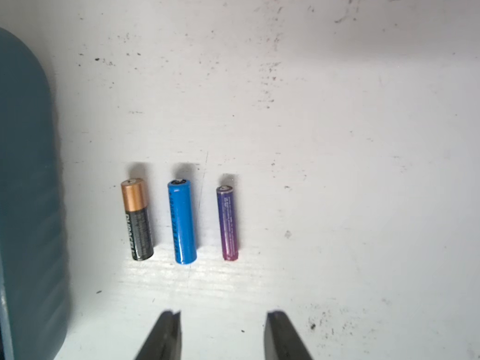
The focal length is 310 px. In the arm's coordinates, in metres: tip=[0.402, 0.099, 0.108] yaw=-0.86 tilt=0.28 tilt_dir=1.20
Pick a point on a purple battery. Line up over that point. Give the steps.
Purple battery: pixel (225, 190)
Where the gripper would land: (237, 207)
Offset right in the picture ~ -0.007 m
Offset up in the picture ~ 0.010 m
Picture right, in the arm's axes = (cos(yaw), sin(yaw)) = (cos(-0.86), sin(-0.86)) = (0.652, -0.758)
Picture up, in the arm's axes = (-sin(yaw), cos(yaw)) = (0.758, 0.652)
Move = offset right * picture right + offset up * picture up = -0.007 * (0.652, -0.758) + 0.010 * (0.758, 0.652) = (0.003, 0.012) m
Goal = tip + move = (0.402, 0.099) + (0.003, 0.012) = (0.405, 0.111) m
Length of the move = sqrt(0.003**2 + 0.012**2) = 0.012 m
Lined up before moving (within 0.02 m)? 0.012 < 0.02, so yes
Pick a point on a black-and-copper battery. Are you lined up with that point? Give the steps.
Black-and-copper battery: pixel (132, 186)
Where the gripper would land: (237, 207)
Offset right in the picture ~ -0.062 m
Offset up in the picture ~ 0.010 m
Picture right, in the arm's axes = (cos(yaw), sin(yaw)) = (cos(-0.86), sin(-0.86)) = (0.652, -0.758)
Picture up, in the arm's axes = (-sin(yaw), cos(yaw)) = (0.758, 0.652)
Move = offset right * picture right + offset up * picture up = -0.062 * (0.652, -0.758) + 0.010 * (0.758, 0.652) = (-0.033, 0.054) m
Goal = tip + move = (0.402, 0.099) + (-0.033, 0.054) = (0.369, 0.153) m
Length of the move = sqrt((-0.033)**2 + 0.054**2) = 0.063 m
Lined up (within 0.02 m)? 0.063 >= 0.02, so no
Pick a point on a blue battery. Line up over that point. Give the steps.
Blue battery: pixel (179, 186)
Where the gripper would land: (237, 207)
Offset right in the picture ~ -0.035 m
Offset up in the picture ~ 0.012 m
Picture right, in the arm's axes = (cos(yaw), sin(yaw)) = (cos(-0.86), sin(-0.86)) = (0.652, -0.758)
Picture up, in the arm's axes = (-sin(yaw), cos(yaw)) = (0.758, 0.652)
Move = offset right * picture right + offset up * picture up = -0.035 * (0.652, -0.758) + 0.012 * (0.758, 0.652) = (-0.014, 0.034) m
Goal = tip + move = (0.402, 0.099) + (-0.014, 0.034) = (0.388, 0.133) m
Length of the move = sqrt((-0.014)**2 + 0.034**2) = 0.037 m
Lined up before moving (within 0.02 m)? 0.037 >= 0.02, so no
